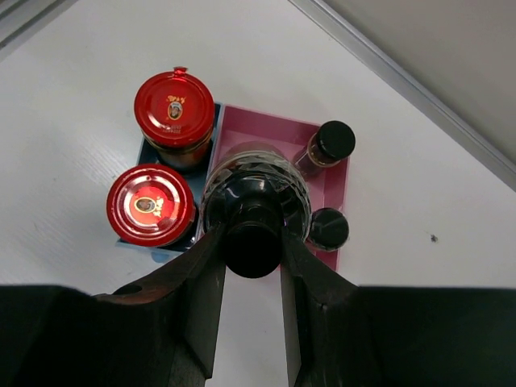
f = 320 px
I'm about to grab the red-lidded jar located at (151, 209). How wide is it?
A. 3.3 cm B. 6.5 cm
B
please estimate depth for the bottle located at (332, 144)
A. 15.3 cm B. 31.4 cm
B
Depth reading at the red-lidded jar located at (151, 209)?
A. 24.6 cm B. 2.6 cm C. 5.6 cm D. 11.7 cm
A
